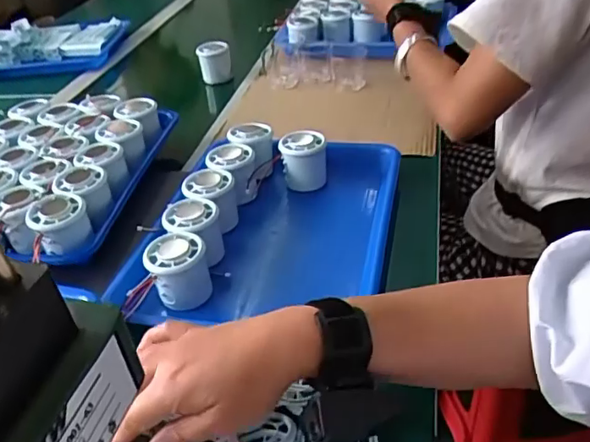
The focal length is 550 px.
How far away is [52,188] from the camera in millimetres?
583

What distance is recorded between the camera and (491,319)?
1.245 ft

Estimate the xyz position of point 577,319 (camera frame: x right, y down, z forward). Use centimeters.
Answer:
(17.9, 6.3, 34.5)

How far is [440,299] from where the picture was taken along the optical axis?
1.297ft

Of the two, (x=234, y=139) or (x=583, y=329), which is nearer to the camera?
(x=583, y=329)

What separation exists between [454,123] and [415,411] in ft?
1.262

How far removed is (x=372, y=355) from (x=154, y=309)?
10.09 inches

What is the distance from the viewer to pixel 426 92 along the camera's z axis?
0.799 meters

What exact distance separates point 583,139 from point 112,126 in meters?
0.601

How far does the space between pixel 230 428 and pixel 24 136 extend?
52.9 centimetres

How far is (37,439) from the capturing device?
142mm

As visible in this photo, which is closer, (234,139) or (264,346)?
(264,346)

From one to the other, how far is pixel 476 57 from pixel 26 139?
562 millimetres

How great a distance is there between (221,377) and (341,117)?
754mm

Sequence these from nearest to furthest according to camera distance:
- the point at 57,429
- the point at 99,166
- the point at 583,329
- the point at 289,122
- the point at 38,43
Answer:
the point at 57,429
the point at 583,329
the point at 99,166
the point at 289,122
the point at 38,43

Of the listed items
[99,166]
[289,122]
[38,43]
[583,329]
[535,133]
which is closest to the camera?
[583,329]

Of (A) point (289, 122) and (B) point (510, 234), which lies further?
(A) point (289, 122)

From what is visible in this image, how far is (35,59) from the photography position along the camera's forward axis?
1.119 m

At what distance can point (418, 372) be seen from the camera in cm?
38.0

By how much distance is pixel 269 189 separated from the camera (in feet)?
2.339

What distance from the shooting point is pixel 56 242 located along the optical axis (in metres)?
0.543

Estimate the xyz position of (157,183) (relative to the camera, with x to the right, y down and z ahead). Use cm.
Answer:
(-20.4, -5.5, 81.2)

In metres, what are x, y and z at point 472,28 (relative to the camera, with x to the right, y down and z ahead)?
(0.200, -0.217, 0.622)
